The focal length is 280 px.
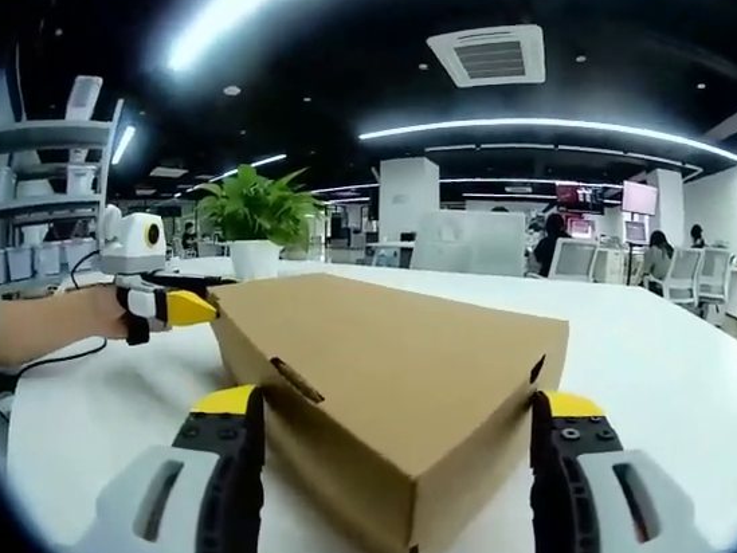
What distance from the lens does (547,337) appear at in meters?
0.12

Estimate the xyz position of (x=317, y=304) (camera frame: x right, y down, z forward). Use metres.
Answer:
(-0.036, 0.019, 0.195)

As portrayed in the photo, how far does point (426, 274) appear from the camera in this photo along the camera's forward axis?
38.34 inches

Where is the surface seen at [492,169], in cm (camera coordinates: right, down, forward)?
(241.5, -210.2, 489.4)

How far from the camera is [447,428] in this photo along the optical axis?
74mm

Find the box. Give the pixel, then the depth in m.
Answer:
[392,383], 0.100 m

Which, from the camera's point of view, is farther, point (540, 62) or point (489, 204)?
point (489, 204)

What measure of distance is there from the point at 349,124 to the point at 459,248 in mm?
3400

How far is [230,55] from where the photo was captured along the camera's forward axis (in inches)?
72.79

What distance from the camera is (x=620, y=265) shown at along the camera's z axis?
330.7cm

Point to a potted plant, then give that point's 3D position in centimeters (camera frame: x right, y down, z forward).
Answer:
(255, 219), at (-28.9, -14.3, 67.0)

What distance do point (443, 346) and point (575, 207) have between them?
11.214 feet

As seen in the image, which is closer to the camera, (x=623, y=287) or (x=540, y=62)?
(x=623, y=287)

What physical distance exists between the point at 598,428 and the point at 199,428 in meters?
0.13

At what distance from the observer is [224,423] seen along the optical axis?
0.254 feet

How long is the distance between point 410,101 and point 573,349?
3.47 metres

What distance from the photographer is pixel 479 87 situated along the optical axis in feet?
7.96

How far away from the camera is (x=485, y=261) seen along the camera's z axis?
101.3 centimetres

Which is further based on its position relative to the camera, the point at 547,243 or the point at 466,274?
the point at 547,243
